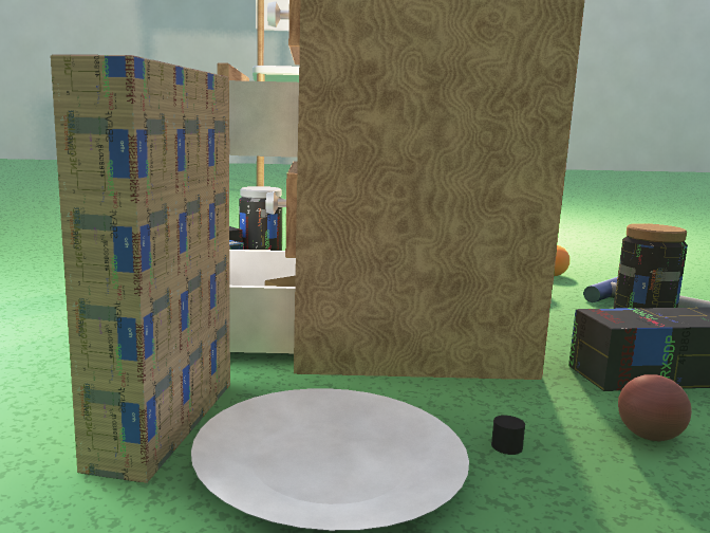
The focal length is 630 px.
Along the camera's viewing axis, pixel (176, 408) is 50.4 cm out.
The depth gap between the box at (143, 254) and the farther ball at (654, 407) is 11.9 cm.
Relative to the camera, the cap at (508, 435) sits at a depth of 52.9 cm.
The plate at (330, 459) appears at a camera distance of 50.0 cm.
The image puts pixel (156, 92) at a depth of 43.1 cm.
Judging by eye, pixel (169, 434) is 49.3 cm from the camera.
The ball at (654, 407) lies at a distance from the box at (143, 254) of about 43.3 cm.
